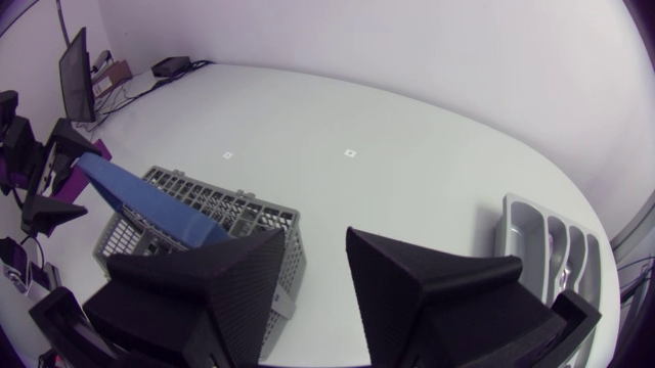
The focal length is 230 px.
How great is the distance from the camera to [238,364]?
47 millimetres

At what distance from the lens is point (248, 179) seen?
0.388 m

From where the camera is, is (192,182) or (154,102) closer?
(192,182)

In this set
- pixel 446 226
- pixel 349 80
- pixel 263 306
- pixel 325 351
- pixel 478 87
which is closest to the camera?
pixel 263 306

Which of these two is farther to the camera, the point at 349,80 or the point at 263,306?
the point at 349,80

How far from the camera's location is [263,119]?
19.99 inches

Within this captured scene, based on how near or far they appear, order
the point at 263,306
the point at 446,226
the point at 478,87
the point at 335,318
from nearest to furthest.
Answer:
1. the point at 263,306
2. the point at 335,318
3. the point at 446,226
4. the point at 478,87

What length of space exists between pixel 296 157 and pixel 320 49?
36.9 centimetres

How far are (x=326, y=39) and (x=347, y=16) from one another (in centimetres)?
9.3

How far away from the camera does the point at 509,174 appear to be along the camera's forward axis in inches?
13.97

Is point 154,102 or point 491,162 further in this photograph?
point 154,102

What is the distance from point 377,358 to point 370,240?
0.045 metres

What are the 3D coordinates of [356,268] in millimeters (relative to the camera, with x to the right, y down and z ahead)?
(15, 39, 87)

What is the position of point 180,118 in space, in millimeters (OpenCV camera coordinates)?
(-386, -153, 560)

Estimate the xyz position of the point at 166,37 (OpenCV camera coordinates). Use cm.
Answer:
(-81.0, -72.2, 88.9)

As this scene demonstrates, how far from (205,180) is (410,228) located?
1.169ft

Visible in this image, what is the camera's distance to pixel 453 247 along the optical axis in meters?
0.277

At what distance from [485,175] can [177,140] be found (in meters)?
0.675

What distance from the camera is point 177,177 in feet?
0.740

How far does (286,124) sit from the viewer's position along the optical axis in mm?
488

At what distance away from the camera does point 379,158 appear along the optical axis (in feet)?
1.316

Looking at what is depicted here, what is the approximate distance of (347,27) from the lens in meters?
0.507

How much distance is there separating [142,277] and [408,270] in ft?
0.196
